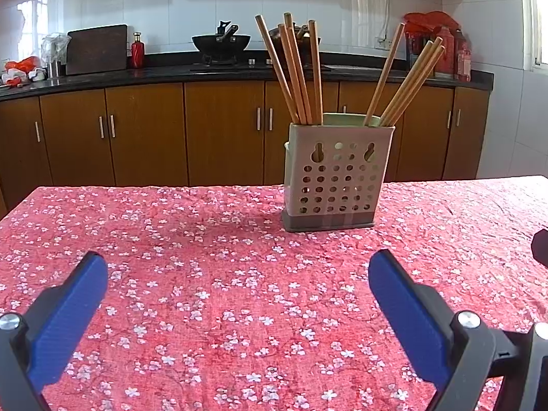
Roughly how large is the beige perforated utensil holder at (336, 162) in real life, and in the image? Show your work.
Actual span ~ 15.3 cm
Opposite edges: (334, 228), (340, 114)
Span in pixels = sqrt((340 - 334)**2 + (228 - 114)**2) = 114 px
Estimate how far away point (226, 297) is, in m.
0.289
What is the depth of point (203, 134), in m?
1.484
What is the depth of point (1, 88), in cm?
149.4
